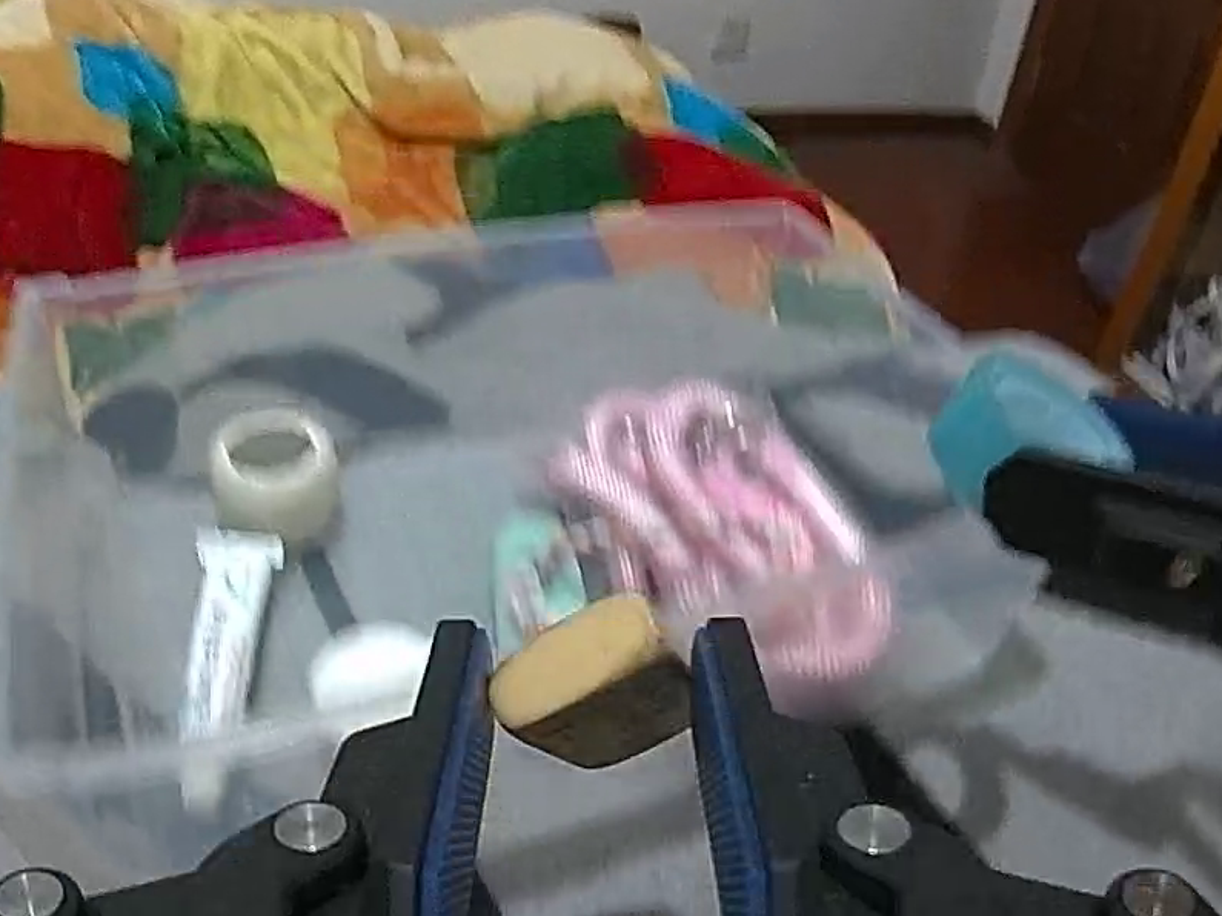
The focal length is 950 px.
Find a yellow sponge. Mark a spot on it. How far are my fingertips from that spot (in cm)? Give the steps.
Where the fingertips would meet: at (596, 659), depth ≈ 13.1 cm
Yellow sponge: at (589, 673), depth ≈ 11.7 cm
Forward = object depth − fingertip depth = 11.7 − 13.1 = -1.4 cm
Right of the fingertips ≈ -0.1 cm
Down from the fingertips ≈ -0.2 cm
Total distance = √(forward² + right² + down²) = √((-1.4)² + (-0.1)² + (-0.2)²) = 1.4 cm
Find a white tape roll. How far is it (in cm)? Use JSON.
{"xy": [274, 469], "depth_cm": 26.8}
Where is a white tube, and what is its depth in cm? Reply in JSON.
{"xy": [228, 612], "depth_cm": 22.7}
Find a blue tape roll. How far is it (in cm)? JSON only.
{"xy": [1019, 428], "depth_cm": 15.5}
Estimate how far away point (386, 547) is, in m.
0.27
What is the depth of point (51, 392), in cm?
22.5
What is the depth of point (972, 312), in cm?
166.3
